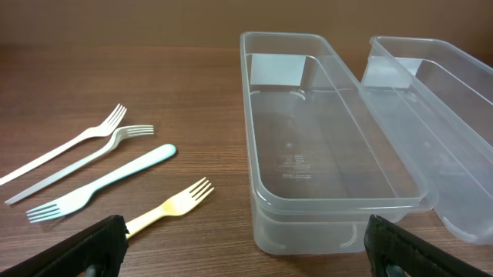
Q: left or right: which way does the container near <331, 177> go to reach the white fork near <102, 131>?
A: left
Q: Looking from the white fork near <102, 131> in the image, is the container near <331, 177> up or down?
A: down
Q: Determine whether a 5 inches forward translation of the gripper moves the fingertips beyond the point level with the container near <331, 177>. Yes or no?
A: No
